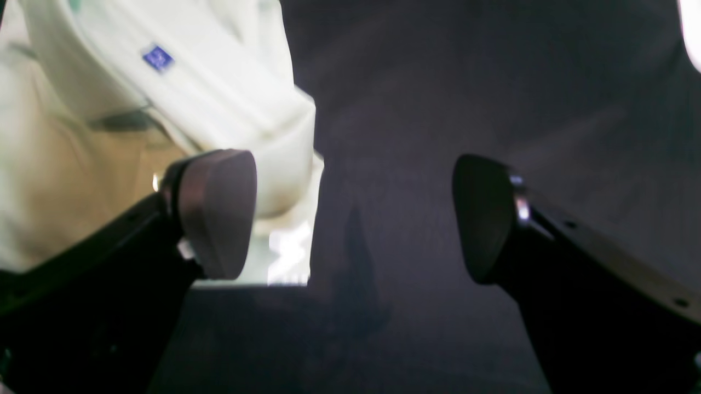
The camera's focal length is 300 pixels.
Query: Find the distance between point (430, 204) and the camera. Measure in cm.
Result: Roughly 25.0 cm.
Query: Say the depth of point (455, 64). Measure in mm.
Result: 248 mm or so.
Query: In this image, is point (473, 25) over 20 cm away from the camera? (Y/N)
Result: Y
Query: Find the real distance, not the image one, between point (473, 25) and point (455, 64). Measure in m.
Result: Around 0.037 m, point to point.
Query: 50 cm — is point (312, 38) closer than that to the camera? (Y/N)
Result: Y
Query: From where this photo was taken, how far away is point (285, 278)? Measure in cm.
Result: Looks like 22.9 cm.
